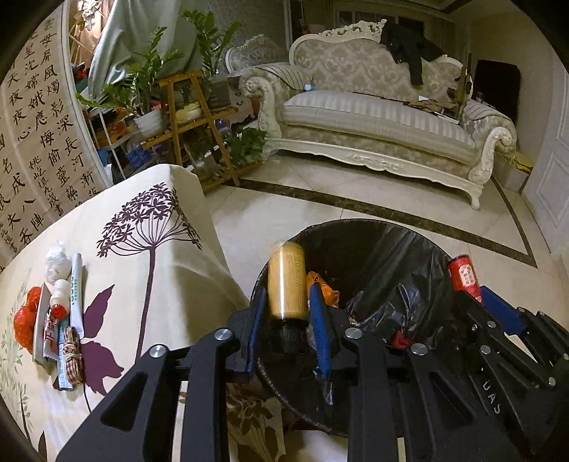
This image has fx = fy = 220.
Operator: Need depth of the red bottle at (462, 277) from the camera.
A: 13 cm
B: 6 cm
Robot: A
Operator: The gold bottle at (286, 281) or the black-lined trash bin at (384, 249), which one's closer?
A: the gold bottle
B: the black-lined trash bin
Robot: A
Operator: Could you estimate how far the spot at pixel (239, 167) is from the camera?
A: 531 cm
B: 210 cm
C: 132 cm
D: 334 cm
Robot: C
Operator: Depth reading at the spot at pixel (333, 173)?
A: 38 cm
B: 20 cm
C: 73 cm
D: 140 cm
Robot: D
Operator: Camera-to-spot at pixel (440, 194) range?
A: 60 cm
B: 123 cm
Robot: B
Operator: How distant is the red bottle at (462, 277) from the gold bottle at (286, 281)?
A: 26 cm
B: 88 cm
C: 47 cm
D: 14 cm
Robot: D
